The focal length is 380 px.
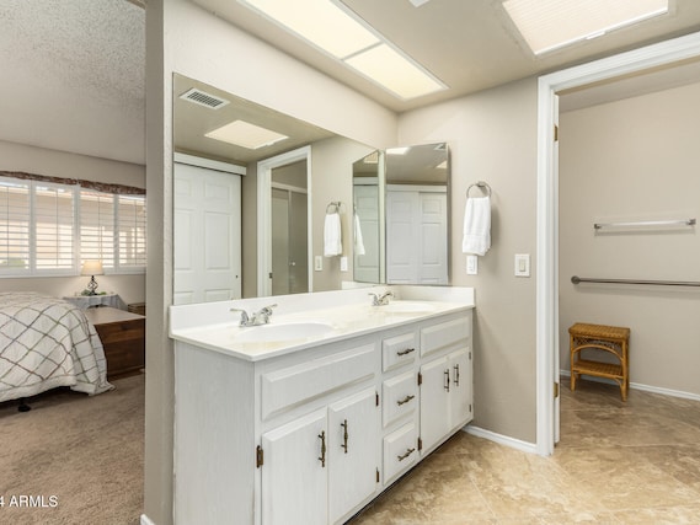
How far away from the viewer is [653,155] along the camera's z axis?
3.01 metres

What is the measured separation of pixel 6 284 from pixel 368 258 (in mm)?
4385

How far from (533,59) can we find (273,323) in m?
1.94

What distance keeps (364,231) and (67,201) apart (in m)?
4.27

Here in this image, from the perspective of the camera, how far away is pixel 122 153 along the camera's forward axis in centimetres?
482

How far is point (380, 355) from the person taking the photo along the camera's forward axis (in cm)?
165

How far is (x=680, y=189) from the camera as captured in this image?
2.89 m

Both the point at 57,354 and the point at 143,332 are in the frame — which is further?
the point at 143,332

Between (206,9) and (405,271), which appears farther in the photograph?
(405,271)

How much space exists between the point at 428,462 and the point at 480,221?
1428mm

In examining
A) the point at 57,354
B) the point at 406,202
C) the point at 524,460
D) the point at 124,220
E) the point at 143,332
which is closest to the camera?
the point at 524,460

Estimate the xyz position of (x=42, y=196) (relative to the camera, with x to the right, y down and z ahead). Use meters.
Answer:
(-3.63, -0.79, 4.60)

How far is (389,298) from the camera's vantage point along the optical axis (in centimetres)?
257

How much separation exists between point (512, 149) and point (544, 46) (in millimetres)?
550

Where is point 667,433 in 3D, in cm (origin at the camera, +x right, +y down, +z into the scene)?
(205, 110, 235)

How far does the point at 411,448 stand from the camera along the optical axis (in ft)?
5.95

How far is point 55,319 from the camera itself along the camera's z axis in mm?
3128

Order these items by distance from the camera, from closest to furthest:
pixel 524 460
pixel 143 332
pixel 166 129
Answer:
pixel 166 129
pixel 524 460
pixel 143 332

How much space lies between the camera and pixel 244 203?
6.29 feet

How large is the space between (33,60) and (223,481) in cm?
289

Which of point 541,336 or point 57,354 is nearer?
point 541,336

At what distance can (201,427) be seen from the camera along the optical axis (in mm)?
1378

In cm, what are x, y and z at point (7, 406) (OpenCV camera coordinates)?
(-272, 115, 310)
